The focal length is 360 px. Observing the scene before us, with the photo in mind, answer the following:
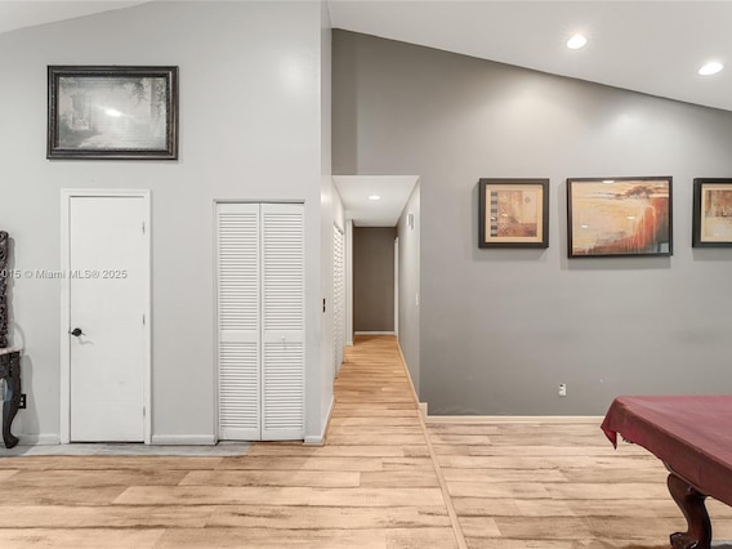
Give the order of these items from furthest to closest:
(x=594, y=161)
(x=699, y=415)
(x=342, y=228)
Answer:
1. (x=342, y=228)
2. (x=594, y=161)
3. (x=699, y=415)

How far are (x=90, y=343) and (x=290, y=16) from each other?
3.01 m

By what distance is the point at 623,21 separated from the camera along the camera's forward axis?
2.63 metres

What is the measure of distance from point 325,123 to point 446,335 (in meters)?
2.18

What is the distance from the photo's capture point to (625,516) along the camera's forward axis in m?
2.05

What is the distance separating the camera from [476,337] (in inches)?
133

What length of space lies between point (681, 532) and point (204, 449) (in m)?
3.04

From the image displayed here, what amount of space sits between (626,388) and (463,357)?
1555mm

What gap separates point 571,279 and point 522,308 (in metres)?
0.53

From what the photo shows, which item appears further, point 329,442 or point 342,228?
point 342,228

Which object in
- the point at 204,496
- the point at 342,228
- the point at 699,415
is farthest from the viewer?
the point at 342,228

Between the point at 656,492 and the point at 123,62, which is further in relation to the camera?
the point at 123,62

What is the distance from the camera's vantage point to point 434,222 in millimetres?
3416

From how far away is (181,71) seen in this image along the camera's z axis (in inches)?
113

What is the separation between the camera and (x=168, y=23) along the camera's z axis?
288 cm

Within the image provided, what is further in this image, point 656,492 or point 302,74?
point 302,74

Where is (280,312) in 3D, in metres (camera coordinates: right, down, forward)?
(-0.69, 0.31, 2.94)

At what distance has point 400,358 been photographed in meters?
5.62

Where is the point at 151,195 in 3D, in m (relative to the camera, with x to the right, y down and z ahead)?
(-1.69, -0.62, 2.89)

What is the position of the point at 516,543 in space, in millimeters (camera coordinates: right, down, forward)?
(781, 1396, 1865)

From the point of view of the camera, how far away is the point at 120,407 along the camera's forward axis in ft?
9.52

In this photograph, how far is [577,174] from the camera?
333 centimetres

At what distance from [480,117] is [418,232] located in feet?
3.93
